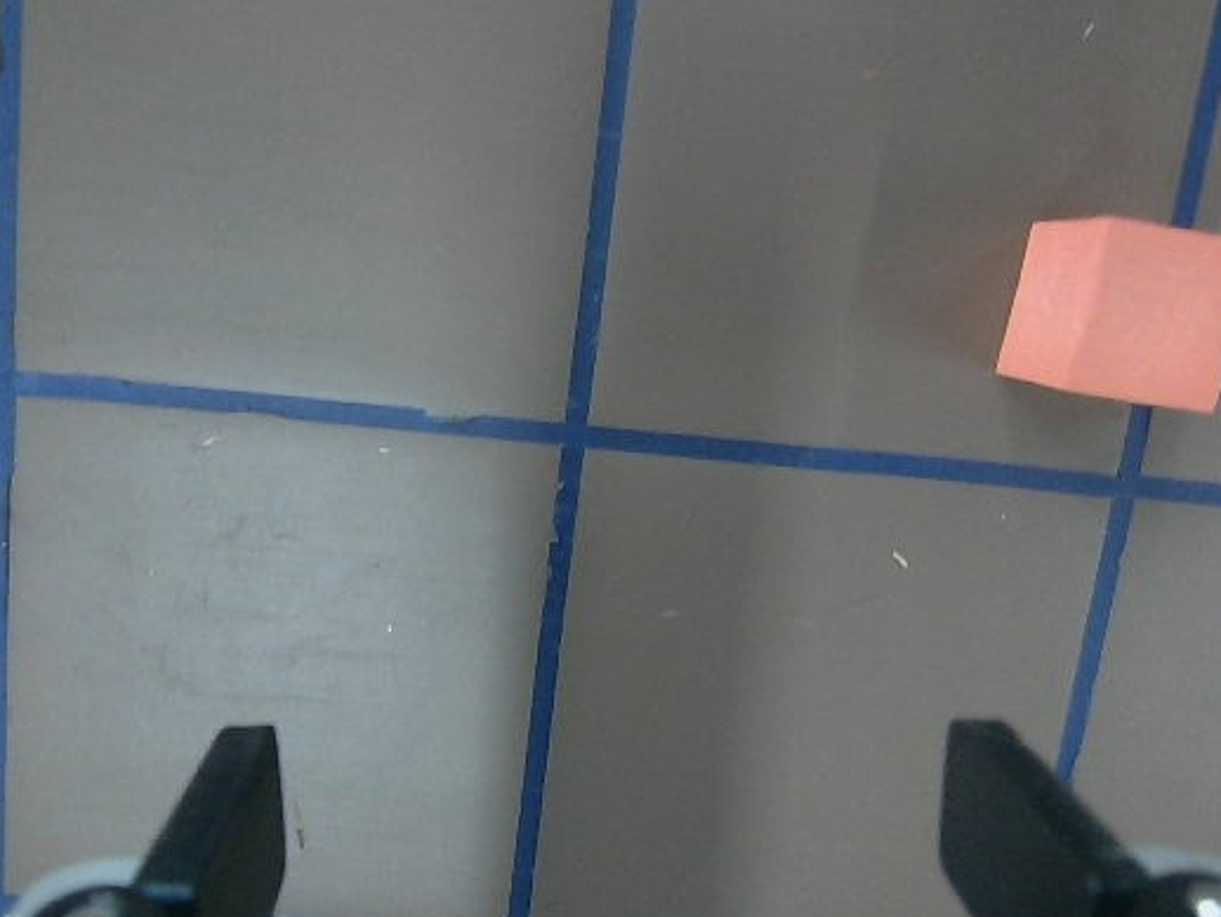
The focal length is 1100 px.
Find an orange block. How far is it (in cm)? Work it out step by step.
Position in the image: (1127, 305)
Edges: (1110, 398), (1142, 222)
Apparent span = √((1142 − 1110)² + (398 − 222)²) = 179 px
Real span ≈ 6.4 cm
Depth = focal length × real span / apparent span = 1100 × 6.4 / 179 = 39.3 cm
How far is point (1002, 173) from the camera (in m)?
0.45
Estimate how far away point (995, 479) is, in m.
0.47
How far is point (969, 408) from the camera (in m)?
0.47
